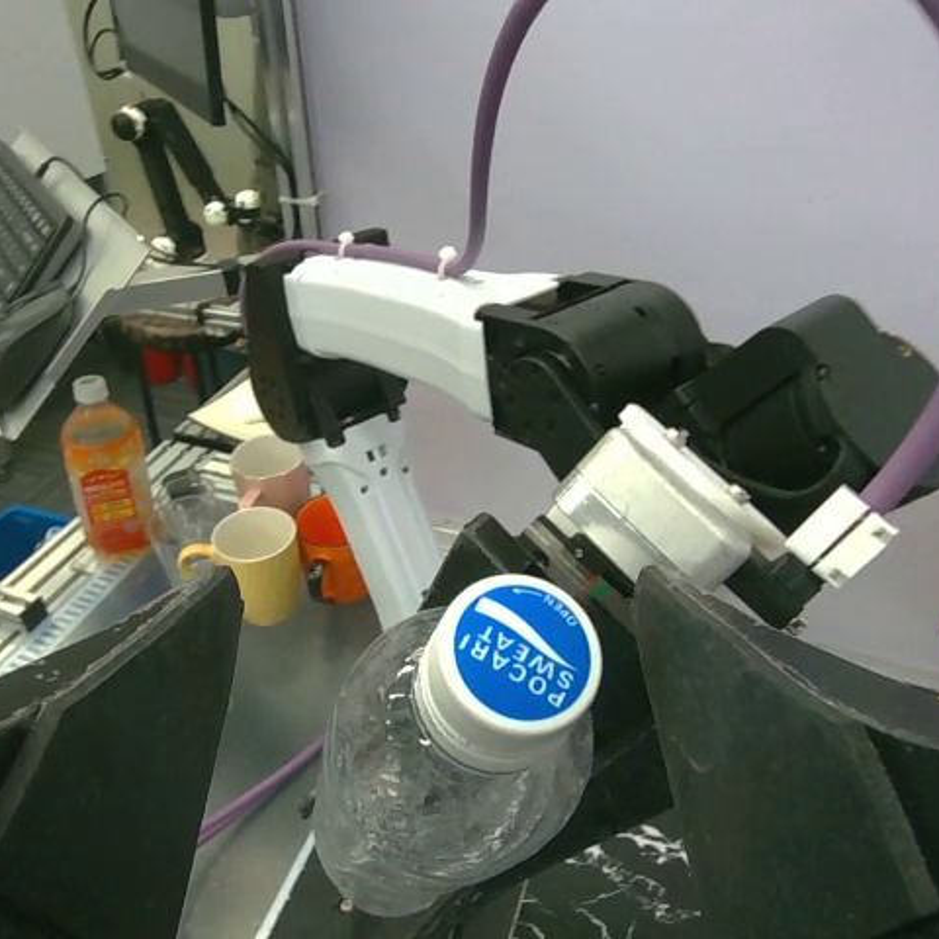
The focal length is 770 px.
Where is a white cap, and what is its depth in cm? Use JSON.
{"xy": [513, 656], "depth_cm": 13.0}
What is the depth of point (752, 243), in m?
0.612
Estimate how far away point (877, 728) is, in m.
0.069
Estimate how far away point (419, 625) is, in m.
0.173
